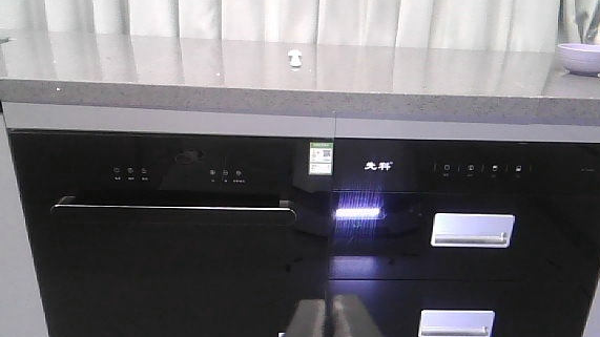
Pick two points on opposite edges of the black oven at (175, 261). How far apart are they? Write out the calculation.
Actual size ~ 57.5 cm
Opposite edges: (35, 261), (326, 261)
Size in the image = 326 - 35 = 291 px
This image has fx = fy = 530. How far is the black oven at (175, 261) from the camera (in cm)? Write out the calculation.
Distance = focal length * actual size / size in the image = 530 * 57.5 / 291 = 104.7 cm
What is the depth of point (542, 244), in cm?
106.3
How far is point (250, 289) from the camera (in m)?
1.110
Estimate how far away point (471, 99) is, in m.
0.946
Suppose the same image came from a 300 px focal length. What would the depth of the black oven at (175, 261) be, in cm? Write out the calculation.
Distance = focal length * actual size / size in the image = 300 * 57.5 / 291 = 59.3 cm
